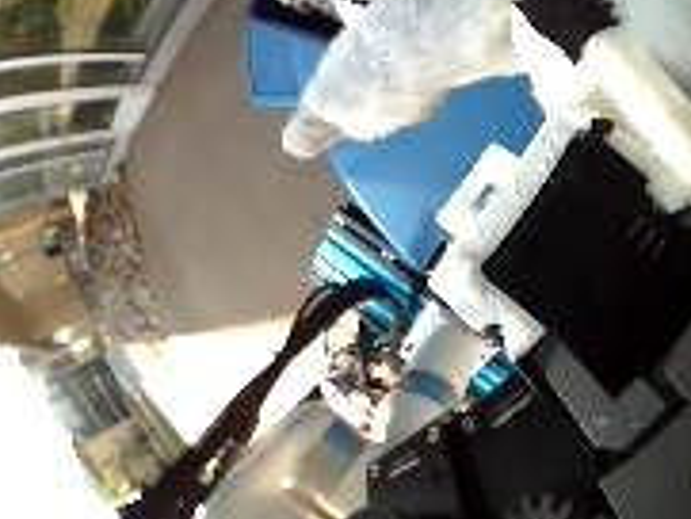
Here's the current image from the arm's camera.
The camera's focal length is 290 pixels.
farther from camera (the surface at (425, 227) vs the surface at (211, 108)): the surface at (211, 108)
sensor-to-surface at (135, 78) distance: 1.84 meters
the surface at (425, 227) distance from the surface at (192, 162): 2.27 meters
